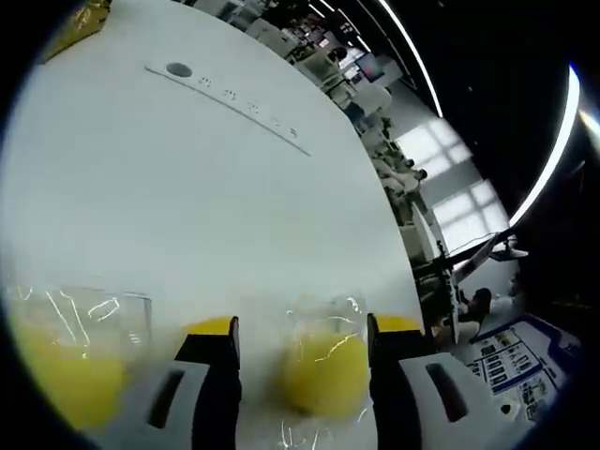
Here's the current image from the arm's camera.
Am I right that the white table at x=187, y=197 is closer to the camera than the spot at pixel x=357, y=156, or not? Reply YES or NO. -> YES
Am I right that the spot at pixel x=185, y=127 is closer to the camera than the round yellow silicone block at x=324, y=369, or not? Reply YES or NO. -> NO
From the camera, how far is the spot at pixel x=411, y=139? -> That's 441.5 centimetres.
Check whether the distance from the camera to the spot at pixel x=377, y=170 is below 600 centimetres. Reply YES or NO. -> YES
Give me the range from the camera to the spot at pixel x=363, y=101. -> The spot at pixel x=363, y=101 sits about 256.7 centimetres away.
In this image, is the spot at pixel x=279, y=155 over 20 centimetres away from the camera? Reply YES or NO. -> YES
